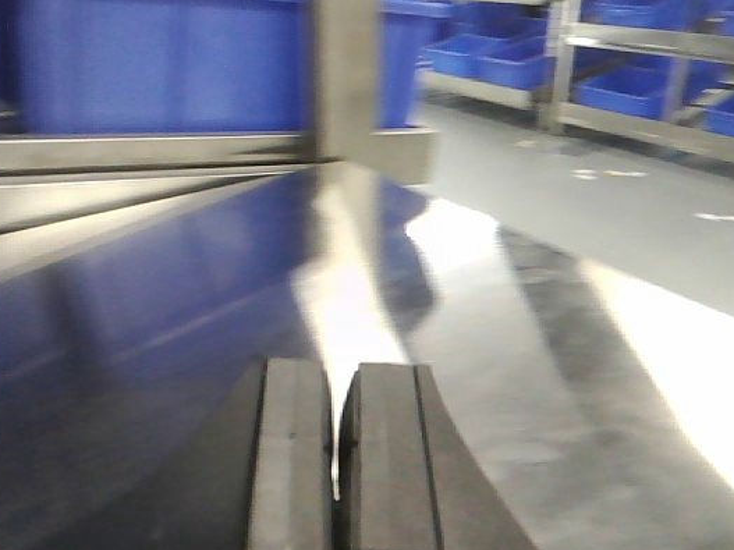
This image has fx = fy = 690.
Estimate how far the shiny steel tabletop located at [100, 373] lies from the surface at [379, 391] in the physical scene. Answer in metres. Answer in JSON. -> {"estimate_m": 0.284}
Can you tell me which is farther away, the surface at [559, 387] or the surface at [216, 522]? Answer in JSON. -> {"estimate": "surface at [559, 387]"}
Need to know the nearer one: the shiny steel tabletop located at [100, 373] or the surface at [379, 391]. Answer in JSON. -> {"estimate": "surface at [379, 391]"}
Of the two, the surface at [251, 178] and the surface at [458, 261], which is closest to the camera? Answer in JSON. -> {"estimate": "surface at [458, 261]"}
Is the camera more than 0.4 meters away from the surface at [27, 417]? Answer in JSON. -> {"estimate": false}
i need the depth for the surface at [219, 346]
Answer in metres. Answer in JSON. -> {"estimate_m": 0.377}
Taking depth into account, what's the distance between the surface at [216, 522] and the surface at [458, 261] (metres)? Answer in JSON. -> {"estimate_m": 0.434}
